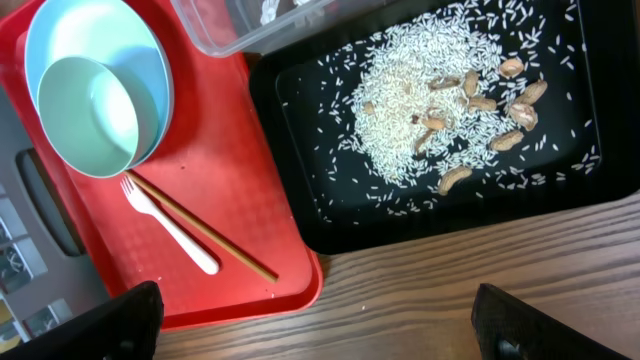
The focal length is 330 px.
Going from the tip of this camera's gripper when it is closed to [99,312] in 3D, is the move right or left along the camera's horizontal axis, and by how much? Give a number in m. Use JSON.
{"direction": "left", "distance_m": 0.048}

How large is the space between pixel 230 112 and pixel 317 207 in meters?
0.131

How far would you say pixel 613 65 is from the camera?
228mm

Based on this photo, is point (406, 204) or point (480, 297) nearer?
point (480, 297)

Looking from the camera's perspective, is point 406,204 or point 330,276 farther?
point 330,276

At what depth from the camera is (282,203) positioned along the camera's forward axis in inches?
13.51

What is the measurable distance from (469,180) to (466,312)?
14.0 centimetres

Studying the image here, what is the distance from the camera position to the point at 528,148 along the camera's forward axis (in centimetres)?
27.1

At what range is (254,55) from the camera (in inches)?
12.23

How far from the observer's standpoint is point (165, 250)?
40.0cm

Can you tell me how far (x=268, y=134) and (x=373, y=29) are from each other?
12.8 cm

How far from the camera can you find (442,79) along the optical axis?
10.67 inches

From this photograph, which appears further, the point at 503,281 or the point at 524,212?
the point at 503,281

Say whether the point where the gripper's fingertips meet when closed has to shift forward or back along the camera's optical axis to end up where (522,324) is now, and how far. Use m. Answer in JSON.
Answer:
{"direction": "back", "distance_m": 0.022}

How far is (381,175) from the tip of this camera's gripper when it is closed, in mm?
225

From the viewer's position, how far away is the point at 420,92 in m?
0.278

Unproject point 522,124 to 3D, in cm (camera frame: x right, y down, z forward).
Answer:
(16.9, -4.5, 26.4)

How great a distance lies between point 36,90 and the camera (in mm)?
360

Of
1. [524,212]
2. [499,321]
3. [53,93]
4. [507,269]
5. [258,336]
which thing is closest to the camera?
[499,321]

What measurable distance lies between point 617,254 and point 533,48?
0.193 meters

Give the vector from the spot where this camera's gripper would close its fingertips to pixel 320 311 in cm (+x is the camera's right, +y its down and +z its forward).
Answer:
(0.4, 11.6, 27.6)

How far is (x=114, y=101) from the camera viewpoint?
356 mm

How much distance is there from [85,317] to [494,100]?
0.970ft

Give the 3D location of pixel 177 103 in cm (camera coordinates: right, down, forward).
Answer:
(-14.7, -8.0, 34.2)

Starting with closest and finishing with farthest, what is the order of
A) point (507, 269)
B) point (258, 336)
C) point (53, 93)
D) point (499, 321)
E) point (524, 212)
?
point (499, 321), point (524, 212), point (507, 269), point (53, 93), point (258, 336)

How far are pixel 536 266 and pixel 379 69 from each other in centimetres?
23.2

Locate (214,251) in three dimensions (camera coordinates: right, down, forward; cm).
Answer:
(-12.1, 8.5, 38.2)
